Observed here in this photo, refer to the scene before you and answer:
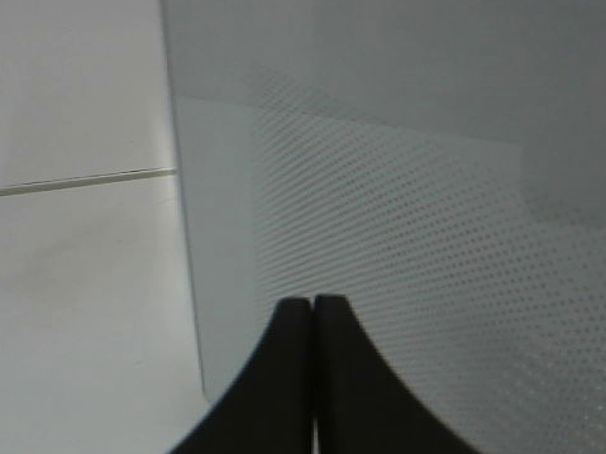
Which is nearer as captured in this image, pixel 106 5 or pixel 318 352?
pixel 318 352

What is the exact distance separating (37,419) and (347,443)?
29.7cm

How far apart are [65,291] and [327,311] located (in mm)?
326

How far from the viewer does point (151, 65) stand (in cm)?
63.6

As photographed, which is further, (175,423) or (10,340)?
(10,340)

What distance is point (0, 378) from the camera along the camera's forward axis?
1.134 feet

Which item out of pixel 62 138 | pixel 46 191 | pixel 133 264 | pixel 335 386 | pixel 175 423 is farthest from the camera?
pixel 62 138

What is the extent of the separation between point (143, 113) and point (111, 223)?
0.486 feet

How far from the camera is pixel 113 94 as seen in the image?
58.8 centimetres

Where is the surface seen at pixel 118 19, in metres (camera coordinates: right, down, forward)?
(-0.215, -0.242, 0.726)

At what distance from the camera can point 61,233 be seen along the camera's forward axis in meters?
0.443

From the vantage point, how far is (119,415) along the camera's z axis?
327 millimetres

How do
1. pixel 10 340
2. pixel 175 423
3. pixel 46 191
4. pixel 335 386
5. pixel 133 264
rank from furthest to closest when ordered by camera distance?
pixel 46 191 → pixel 133 264 → pixel 10 340 → pixel 175 423 → pixel 335 386

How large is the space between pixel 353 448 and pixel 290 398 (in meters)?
0.014

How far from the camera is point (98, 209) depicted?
466 millimetres

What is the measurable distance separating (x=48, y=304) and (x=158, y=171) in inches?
5.68

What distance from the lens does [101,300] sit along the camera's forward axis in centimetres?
39.2

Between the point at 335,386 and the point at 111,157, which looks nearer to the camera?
the point at 335,386

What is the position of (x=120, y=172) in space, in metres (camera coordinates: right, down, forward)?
(-0.144, -0.043, 0.496)

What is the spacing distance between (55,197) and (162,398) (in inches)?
8.41

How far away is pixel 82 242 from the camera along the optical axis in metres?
0.436

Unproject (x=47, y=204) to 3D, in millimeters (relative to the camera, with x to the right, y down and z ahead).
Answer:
(-190, -17, 470)

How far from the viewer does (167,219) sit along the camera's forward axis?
45.4 centimetres
